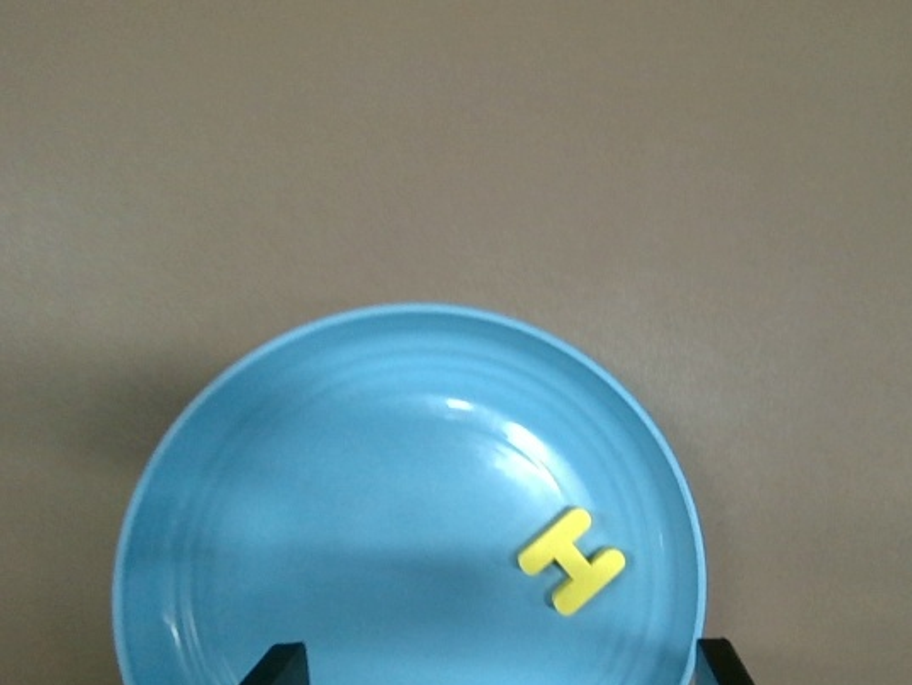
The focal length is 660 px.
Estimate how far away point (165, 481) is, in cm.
21.4
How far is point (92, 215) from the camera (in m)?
0.231
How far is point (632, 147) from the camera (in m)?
0.258
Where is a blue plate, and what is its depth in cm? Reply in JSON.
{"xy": [345, 500], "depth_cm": 23.5}
